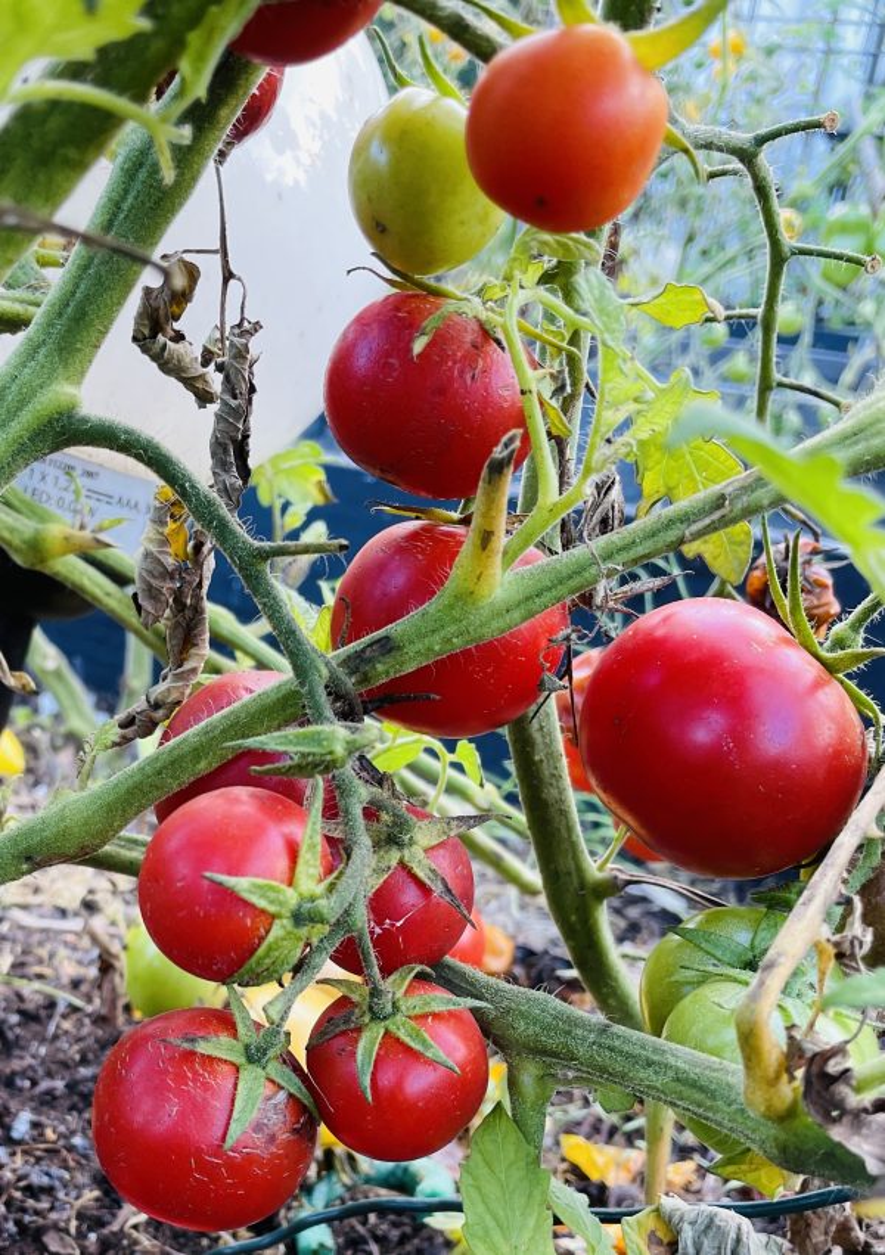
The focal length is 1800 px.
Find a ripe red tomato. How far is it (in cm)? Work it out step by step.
Location: (720, 739)
Opposite edges: (608, 648), (835, 833)
Size in the image = √((835 − 608)² + (833 − 648)²) = 293 px
Actual size ≈ 6.2 cm
Depth = focal length × actual size / size in the image = 1800 × 6.2 / 293 = 38.1 cm
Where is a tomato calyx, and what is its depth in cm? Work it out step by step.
Location: (390, 1019)
Opposite edges: (311, 1038), (484, 1005)
Size in the image = √((484 − 311)² + (1038 − 1005)²) = 176 px
Actual size ≈ 3.5 cm
Depth = focal length × actual size / size in the image = 1800 × 3.5 / 176 = 35.8 cm
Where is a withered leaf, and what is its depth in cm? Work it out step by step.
Location: (235, 416)
Opposite edges: (230, 512), (242, 319)
Size in the image = √((242 − 230)² + (512 − 319)²) = 193 px
Actual size ≈ 3.8 cm
Depth = focal length × actual size / size in the image = 1800 × 3.8 / 193 = 35.4 cm
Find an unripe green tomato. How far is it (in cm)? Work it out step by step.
Location: (722, 1040)
Opposite edges: (664, 1040), (875, 1034)
Size in the image = √((875 − 664)² + (1040 − 1034)²) = 211 px
Actual size ≈ 4.5 cm
Depth = focal length × actual size / size in the image = 1800 × 4.5 / 211 = 38.4 cm
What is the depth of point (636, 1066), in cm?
36.0
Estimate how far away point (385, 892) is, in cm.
36.1
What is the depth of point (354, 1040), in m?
0.357
